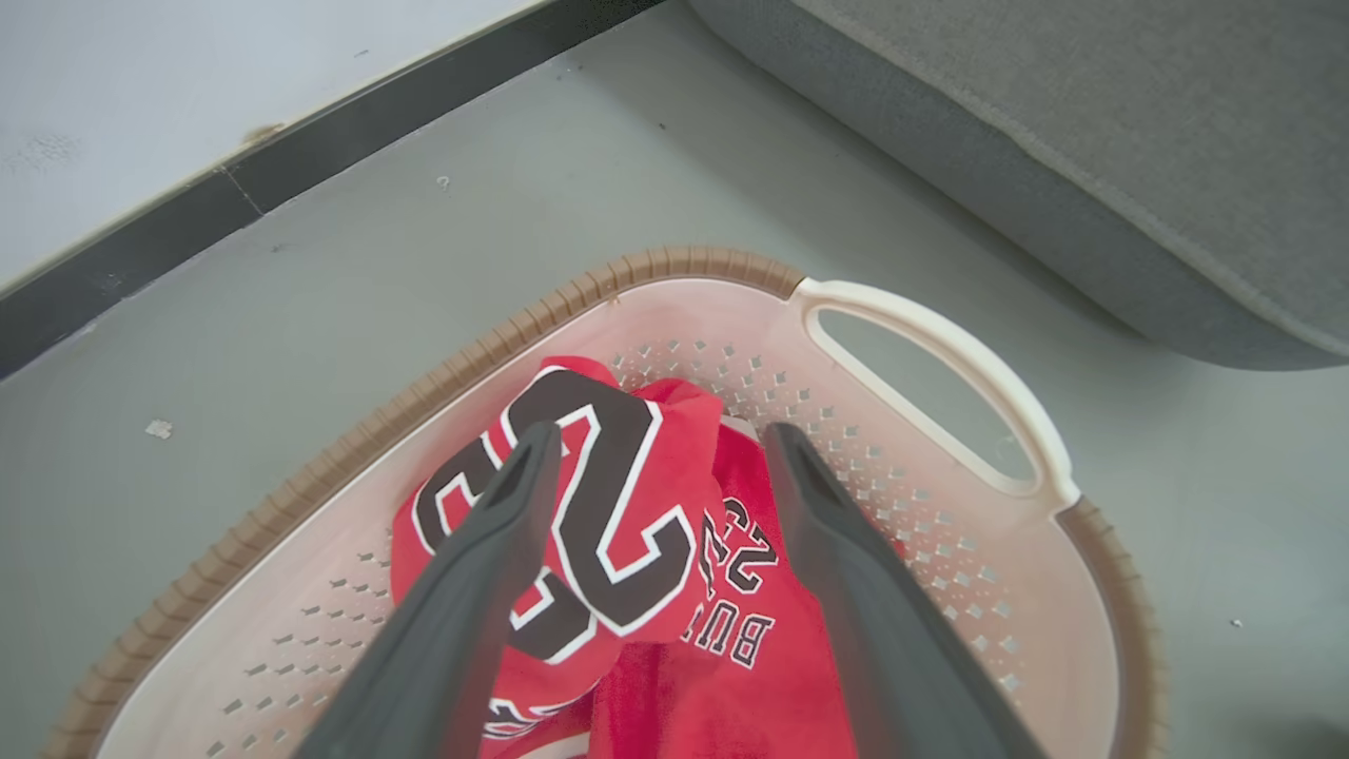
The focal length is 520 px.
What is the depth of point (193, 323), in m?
0.339
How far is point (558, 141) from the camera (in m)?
0.431
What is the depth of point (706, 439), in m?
0.158
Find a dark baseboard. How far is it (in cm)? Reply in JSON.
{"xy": [330, 143], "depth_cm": 37.6}
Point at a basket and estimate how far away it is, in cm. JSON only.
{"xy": [208, 686], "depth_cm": 15.4}
